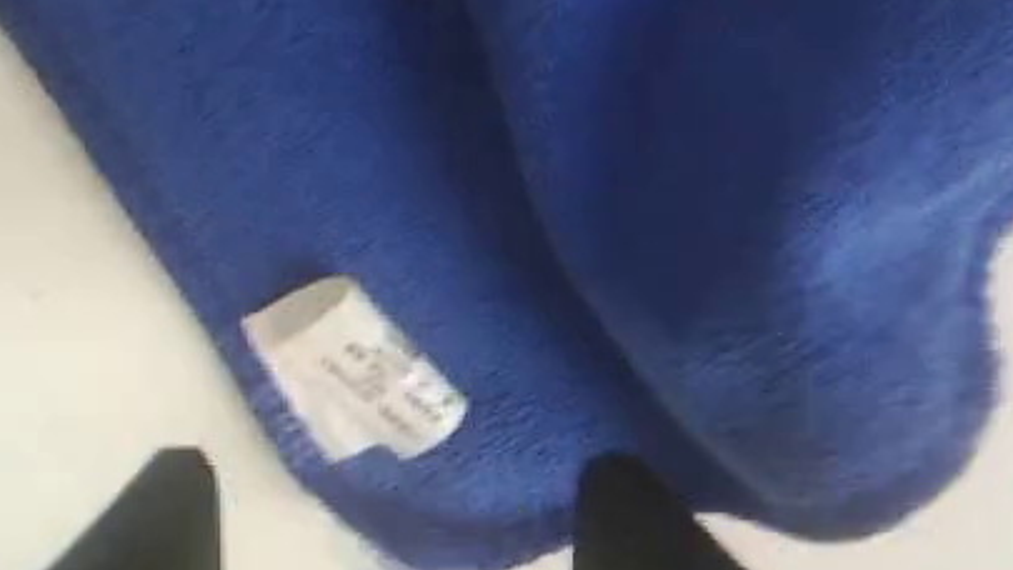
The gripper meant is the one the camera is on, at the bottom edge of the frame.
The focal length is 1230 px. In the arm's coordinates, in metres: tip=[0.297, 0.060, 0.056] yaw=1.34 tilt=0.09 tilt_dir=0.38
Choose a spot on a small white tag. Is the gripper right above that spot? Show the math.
Small white tag: at (353, 381)
Spot straight below the gripper: (369, 324)
Error right in the image ≈ -0.002 m
Error up in the image ≈ -0.009 m
Image right, in the arm's axes = (cos(yaw), sin(yaw)) = (cos(1.34), sin(1.34)) = (0.229, 0.973)
Image up, in the arm's axes = (-sin(yaw), cos(yaw)) = (-0.973, 0.229)
Move = error right × image right + error up × image up = -0.002 × (0.229, 0.973) + (-0.009) × (-0.973, 0.229) = (0.008, -0.004) m
Target = tip + move = (0.297, 0.060) + (0.008, -0.004) = (0.305, 0.056) m
Distance to move = √(0.008² + (-0.004)²) = 0.009 m
Lined up (within 0.02 m)? 0.009 < 0.02, so yes
